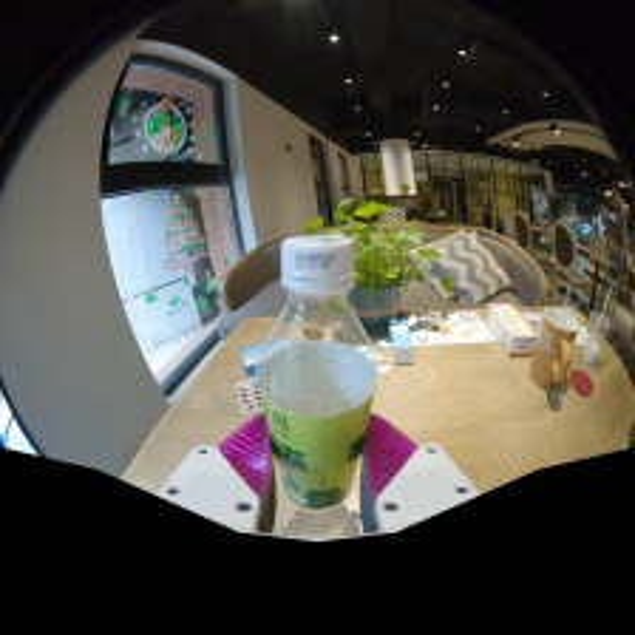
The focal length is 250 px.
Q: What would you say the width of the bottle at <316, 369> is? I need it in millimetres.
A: 46 mm
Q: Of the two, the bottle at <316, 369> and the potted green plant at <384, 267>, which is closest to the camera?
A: The bottle
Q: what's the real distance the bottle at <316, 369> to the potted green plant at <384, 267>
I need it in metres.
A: 0.425 m
